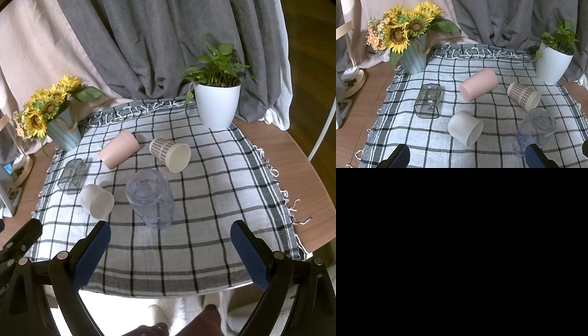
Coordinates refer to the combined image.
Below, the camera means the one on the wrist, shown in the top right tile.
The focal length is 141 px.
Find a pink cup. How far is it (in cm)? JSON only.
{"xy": [478, 88], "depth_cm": 41.2}
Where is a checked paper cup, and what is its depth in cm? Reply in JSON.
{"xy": [524, 96], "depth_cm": 38.5}
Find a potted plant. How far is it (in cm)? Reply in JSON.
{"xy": [553, 62], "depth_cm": 42.9}
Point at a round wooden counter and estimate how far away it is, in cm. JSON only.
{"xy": [361, 114], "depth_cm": 39.6}
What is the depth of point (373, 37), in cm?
31.8
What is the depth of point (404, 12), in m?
0.347
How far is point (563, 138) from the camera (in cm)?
34.1
